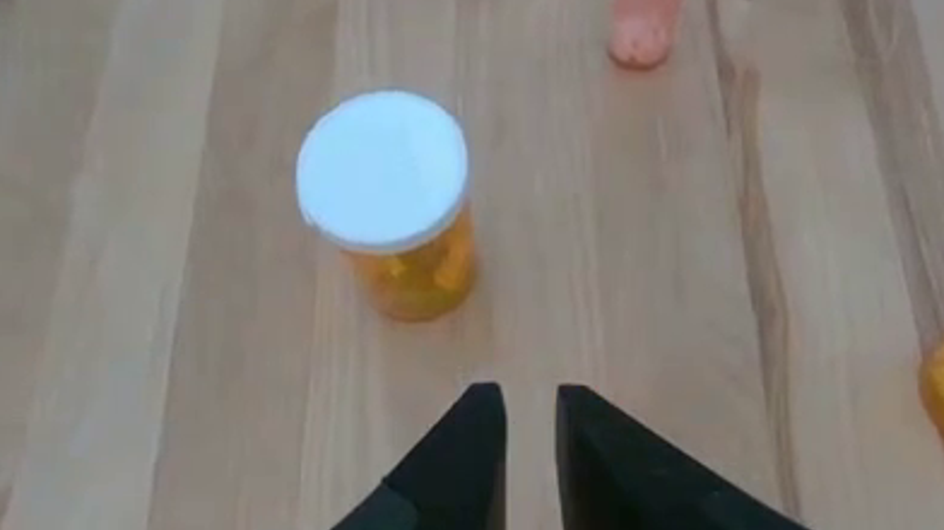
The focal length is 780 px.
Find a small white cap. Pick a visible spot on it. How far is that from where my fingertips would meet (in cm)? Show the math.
Where the fingertips would meet: at (534, 424), depth ≈ 11.0 cm
Small white cap: at (384, 150), depth ≈ 20.0 cm
Ahead = object depth - fingertip depth = 20.0 - 11.0 = 9.0 cm
Right of the fingertips ≈ -3.0 cm
Down from the fingertips ≈ -5.4 cm
Distance = sqrt(ahead^2 + right^2 + down^2) = sqrt(9.0^2 + (-3.0)^2 + (-5.4)^2) = 10.9 cm
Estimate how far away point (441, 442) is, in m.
0.086
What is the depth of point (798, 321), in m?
0.239
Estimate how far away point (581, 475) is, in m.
0.090
